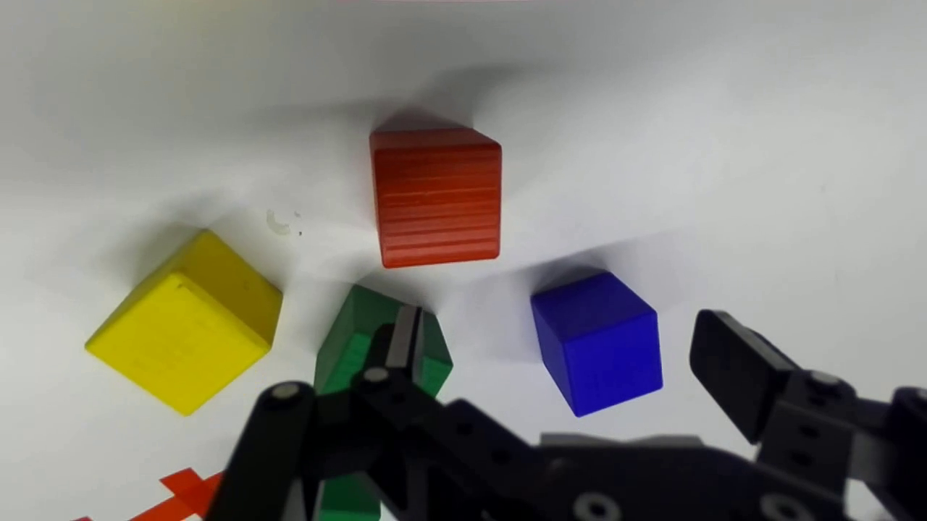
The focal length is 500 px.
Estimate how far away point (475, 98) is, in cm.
23.1
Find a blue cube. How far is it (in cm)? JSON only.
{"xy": [600, 347], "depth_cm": 24.0}
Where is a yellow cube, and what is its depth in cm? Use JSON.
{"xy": [181, 328], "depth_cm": 19.4}
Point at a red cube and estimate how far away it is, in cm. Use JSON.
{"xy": [438, 199], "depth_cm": 19.5}
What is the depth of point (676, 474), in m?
0.077
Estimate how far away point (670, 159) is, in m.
0.264
